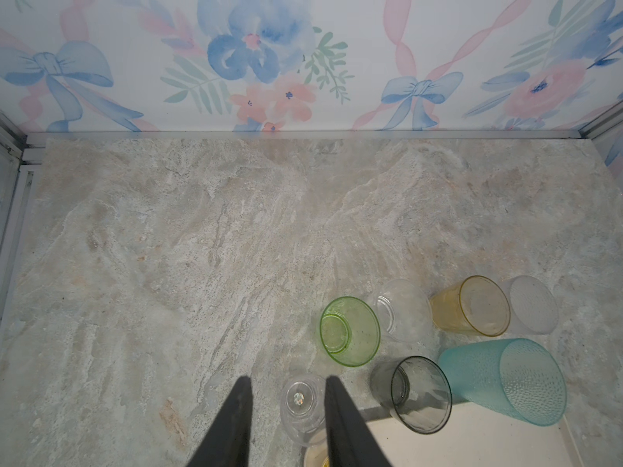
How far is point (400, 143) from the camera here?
0.53 m

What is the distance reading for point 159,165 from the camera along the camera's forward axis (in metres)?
0.40

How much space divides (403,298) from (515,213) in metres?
0.30

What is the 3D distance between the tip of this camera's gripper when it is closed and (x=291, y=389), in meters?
0.28

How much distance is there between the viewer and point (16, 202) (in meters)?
0.35

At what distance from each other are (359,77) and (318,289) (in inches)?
12.95

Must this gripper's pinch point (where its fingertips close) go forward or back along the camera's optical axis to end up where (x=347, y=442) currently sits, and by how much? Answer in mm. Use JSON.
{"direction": "back", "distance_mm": 30}

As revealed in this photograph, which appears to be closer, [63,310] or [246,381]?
[246,381]

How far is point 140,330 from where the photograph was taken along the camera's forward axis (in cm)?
32.0

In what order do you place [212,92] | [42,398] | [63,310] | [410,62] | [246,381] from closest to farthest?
[246,381] < [42,398] < [63,310] < [212,92] < [410,62]

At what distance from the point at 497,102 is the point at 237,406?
2.254 feet

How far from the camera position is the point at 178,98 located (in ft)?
1.31

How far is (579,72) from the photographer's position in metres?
0.53

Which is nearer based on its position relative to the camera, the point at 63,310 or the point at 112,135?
the point at 63,310

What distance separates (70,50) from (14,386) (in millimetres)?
387

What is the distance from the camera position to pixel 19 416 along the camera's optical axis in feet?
0.87

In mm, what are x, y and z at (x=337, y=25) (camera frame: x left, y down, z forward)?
(-34, -264, 363)

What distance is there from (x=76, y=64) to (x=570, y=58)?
30.78 inches

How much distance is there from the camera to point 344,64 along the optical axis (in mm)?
414

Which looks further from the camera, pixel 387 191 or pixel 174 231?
pixel 387 191

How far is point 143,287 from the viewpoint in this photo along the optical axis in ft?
1.11

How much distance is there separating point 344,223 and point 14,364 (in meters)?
0.46

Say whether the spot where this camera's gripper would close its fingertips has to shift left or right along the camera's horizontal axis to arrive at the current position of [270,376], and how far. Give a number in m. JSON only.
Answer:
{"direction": "left", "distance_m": 0.048}

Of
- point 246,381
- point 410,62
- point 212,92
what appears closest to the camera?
point 246,381

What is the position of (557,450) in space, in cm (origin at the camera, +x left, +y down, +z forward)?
(-33.9, 28.2, 38.5)

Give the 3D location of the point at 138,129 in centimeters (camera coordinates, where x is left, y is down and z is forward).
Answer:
(29.8, -16.7, 43.0)

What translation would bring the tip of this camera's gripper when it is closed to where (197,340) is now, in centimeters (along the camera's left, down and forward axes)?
(14.2, 7.9, 23.7)
